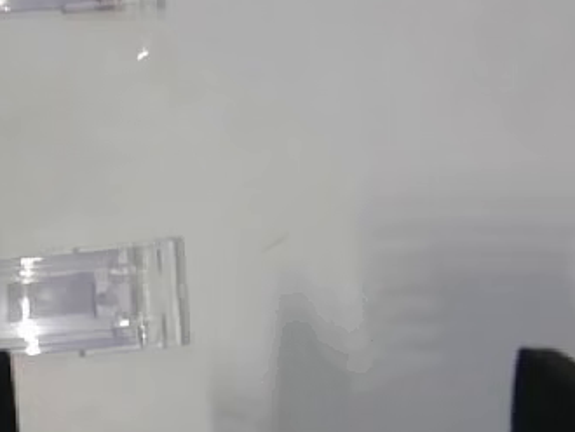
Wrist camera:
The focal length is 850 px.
- Tell me the distance from the viewpoint to pixel (344, 141).
- Approximately 31.2 centimetres.
- how far between pixel (79, 244) and pixel (413, 363)
- Approximately 12.6 centimetres.
- How far away does pixel (79, 244) sit from the point where this was shot?
- Approximately 30.3 centimetres.
